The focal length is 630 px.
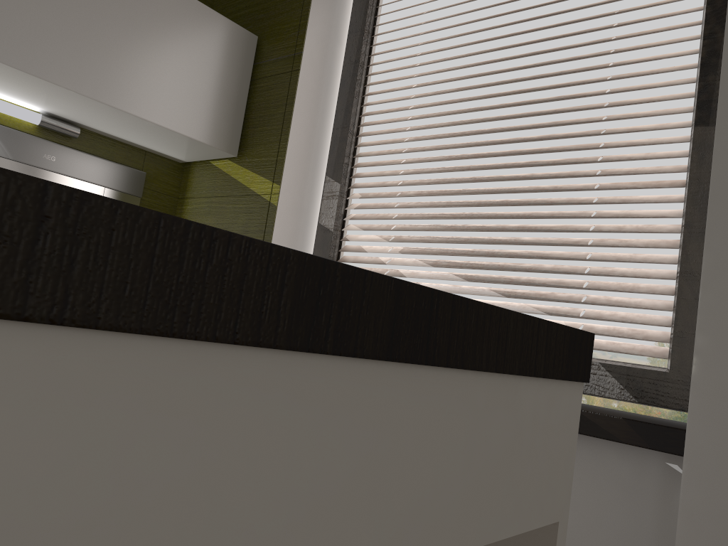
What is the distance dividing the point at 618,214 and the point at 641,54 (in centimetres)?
1189

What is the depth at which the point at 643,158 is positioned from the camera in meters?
1.48

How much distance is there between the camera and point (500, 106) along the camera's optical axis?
5.77 ft

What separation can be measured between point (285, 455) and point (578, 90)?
40.2 ft

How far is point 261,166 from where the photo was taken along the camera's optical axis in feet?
6.81

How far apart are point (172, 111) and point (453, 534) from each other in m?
1.75

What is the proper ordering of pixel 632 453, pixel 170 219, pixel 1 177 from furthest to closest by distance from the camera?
pixel 632 453
pixel 170 219
pixel 1 177

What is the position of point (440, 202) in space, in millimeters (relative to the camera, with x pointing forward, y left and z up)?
(1852, -224, 208)

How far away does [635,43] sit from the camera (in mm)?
11739

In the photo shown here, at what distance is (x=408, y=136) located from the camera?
424 inches

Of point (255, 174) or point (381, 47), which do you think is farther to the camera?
point (381, 47)

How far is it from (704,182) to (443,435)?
1165 millimetres

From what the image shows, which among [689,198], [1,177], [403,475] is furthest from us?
[689,198]

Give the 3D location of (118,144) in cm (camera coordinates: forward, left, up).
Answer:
(217, 84, 44)

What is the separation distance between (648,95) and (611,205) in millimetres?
2249

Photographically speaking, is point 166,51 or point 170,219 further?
point 166,51

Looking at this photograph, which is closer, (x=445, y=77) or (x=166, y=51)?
(x=166, y=51)

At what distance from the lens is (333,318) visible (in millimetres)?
360

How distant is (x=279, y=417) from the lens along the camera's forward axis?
338 mm

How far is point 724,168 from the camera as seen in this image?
43.0 inches

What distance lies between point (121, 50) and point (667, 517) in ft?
5.85

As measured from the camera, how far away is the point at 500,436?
0.53m

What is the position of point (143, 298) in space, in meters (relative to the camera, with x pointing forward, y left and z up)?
(0.27, 0.09, -0.01)
